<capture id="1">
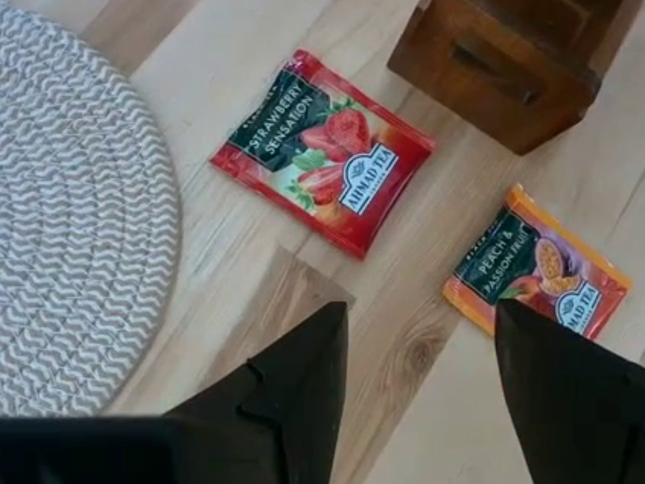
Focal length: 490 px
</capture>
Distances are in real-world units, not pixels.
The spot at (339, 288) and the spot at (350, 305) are 8mm apart.
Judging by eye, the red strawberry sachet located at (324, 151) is 213mm from the camera.
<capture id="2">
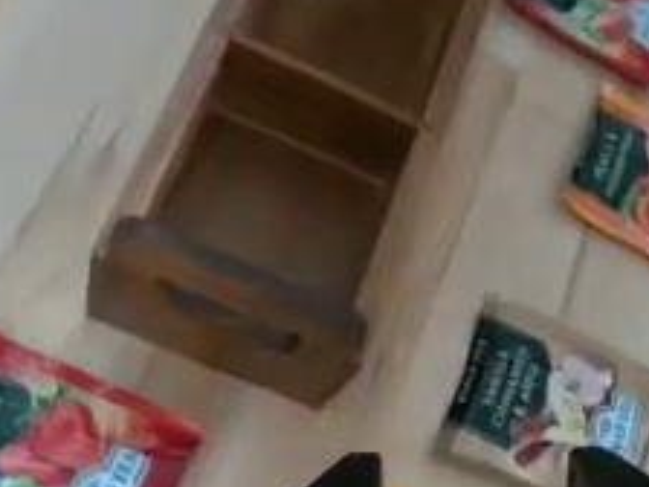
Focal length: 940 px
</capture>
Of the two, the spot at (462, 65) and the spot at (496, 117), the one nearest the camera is the spot at (462, 65).
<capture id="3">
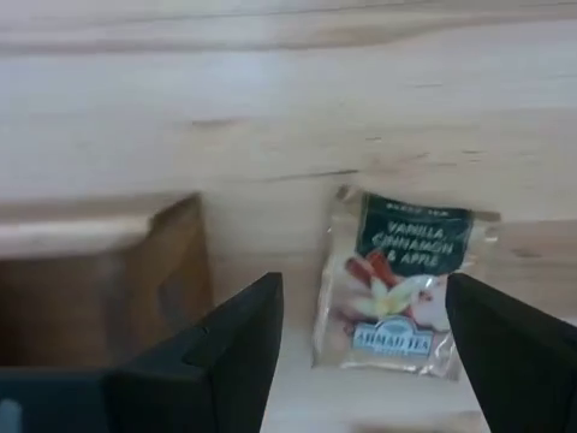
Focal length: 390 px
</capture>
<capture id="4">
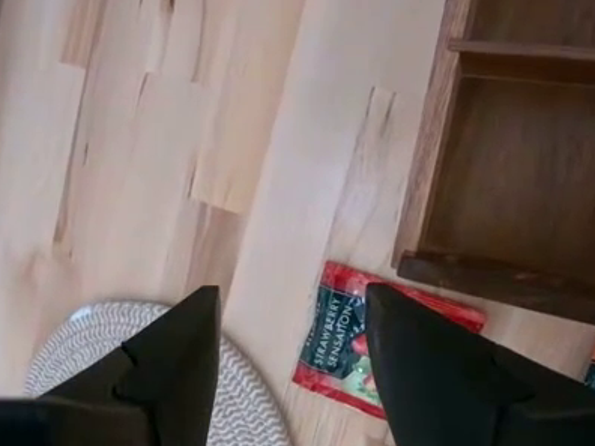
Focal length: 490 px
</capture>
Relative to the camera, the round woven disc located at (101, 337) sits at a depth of 285mm.
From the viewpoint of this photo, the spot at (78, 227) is 297mm away.
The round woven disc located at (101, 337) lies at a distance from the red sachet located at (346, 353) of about 149mm.
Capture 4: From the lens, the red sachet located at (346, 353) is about 240mm away.
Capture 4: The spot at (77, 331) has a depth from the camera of 291mm.
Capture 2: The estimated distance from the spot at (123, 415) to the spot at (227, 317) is 48mm.
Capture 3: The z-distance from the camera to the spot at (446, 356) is 161mm.
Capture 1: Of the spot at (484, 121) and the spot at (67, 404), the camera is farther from the spot at (484, 121).
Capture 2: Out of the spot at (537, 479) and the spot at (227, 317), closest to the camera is the spot at (227, 317).
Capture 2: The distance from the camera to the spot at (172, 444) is 279mm.
